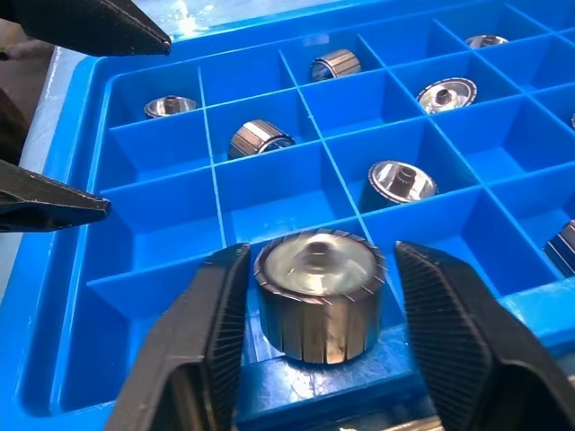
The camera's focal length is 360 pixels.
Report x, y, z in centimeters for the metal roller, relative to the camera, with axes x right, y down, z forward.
(1.0, 1.6, 8.9)
